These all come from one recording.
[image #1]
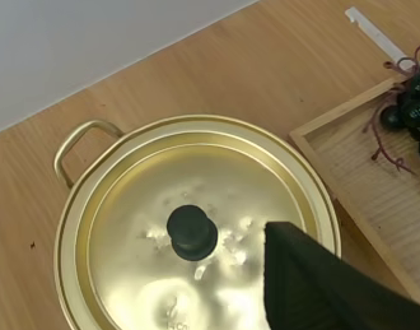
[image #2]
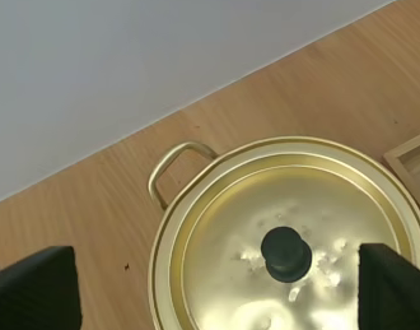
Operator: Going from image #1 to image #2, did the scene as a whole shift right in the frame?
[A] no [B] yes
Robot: B
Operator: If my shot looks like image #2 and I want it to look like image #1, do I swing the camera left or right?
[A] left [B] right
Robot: B
